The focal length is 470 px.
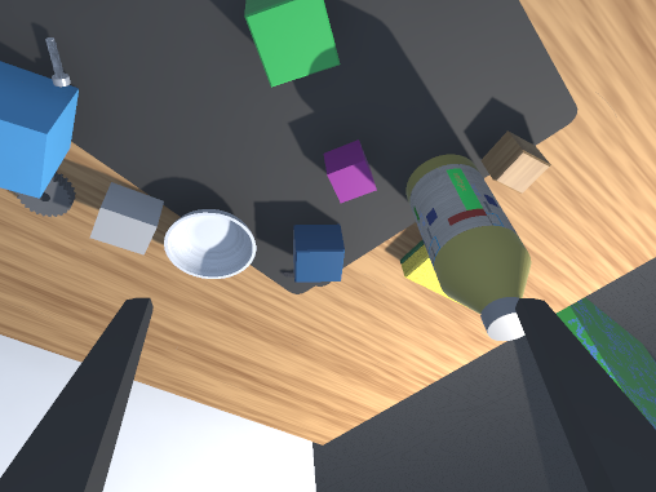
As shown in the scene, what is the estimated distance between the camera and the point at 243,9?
309 mm

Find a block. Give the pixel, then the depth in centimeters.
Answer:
[349,172], 37.1 centimeters

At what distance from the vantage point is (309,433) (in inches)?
29.02

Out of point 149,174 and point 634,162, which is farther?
point 634,162

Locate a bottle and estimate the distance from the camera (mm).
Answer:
(470,242), 332 mm

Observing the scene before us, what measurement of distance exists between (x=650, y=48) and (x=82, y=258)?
1.692 feet

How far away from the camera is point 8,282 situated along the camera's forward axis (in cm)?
45.9

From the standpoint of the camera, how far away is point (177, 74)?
0.334 metres

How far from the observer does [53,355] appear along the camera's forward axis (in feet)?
1.900

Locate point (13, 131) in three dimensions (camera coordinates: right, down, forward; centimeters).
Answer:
(-19.7, -7.2, 28.0)

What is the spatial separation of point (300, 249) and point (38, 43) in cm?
25.3

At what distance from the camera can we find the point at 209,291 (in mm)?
497

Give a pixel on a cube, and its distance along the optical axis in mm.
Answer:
(291,29), 277 mm

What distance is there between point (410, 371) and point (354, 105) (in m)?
0.399

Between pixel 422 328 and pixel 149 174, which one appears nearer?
pixel 149 174

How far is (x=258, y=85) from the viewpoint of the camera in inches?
13.65

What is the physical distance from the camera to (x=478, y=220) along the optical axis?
13.54 inches

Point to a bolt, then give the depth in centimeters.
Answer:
(57, 66), 31.2 centimeters

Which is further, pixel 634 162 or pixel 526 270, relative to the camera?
pixel 634 162

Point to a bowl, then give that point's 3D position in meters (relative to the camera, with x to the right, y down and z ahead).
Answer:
(209,244), at (-0.114, -0.001, 0.445)

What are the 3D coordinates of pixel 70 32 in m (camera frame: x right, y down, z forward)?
(-0.177, -0.146, 0.306)

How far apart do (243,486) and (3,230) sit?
0.468 meters
